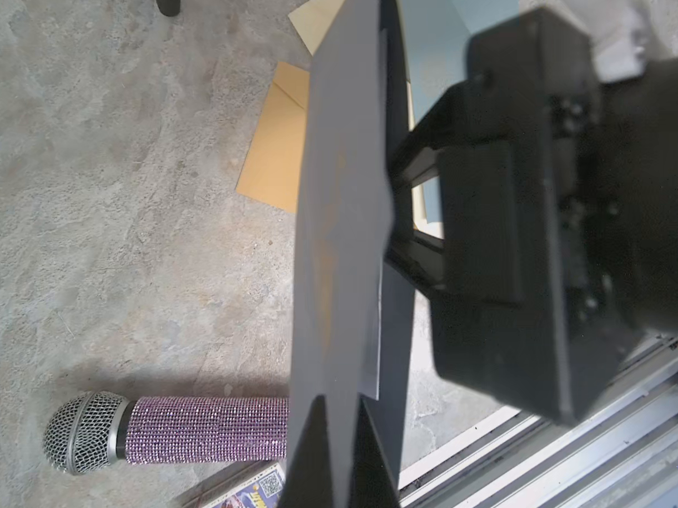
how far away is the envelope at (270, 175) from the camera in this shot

~30.3 centimetres

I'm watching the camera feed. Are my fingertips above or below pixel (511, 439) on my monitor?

Above

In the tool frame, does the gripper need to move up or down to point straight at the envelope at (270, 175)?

Down

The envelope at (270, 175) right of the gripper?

No

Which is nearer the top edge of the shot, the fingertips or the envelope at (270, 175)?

The envelope at (270, 175)

